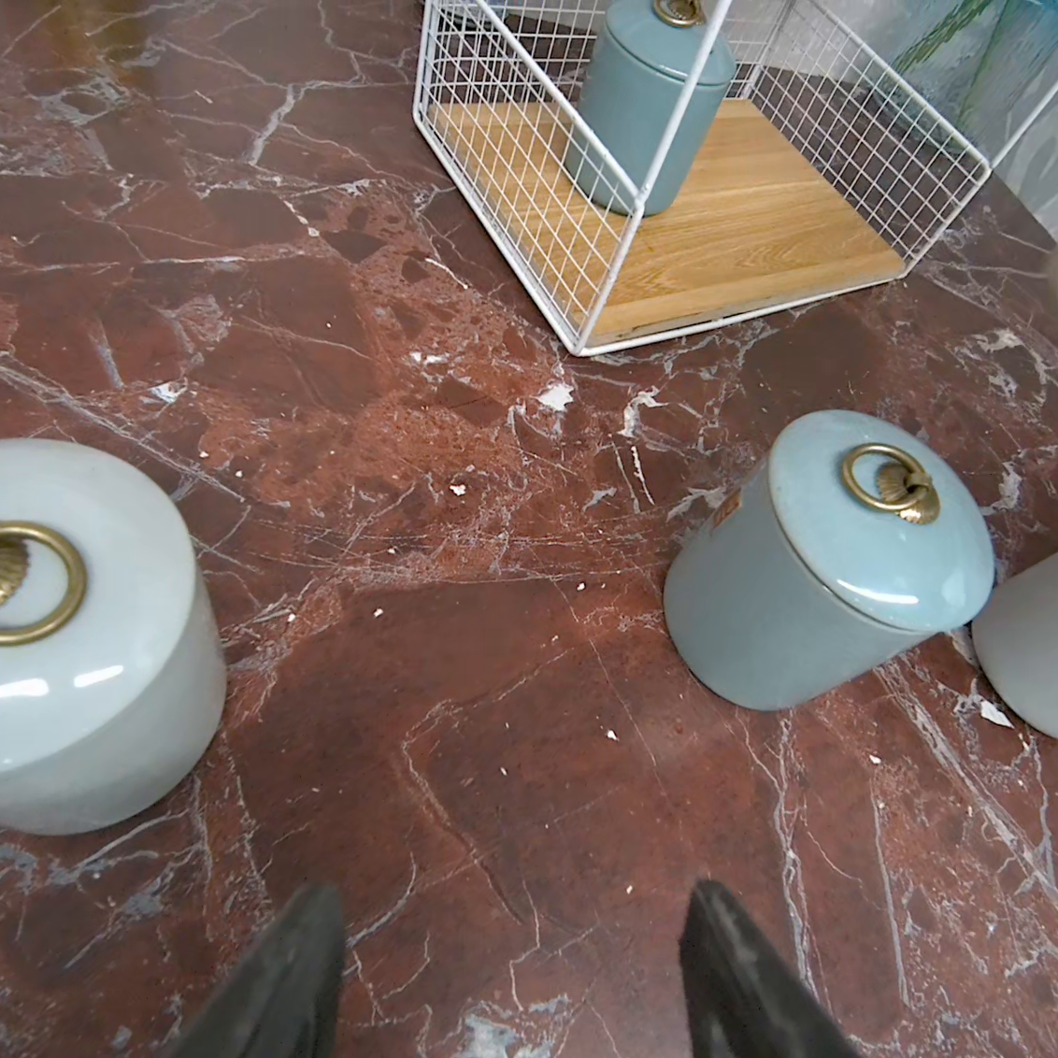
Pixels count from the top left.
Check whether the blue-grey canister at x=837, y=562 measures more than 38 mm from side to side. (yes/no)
yes
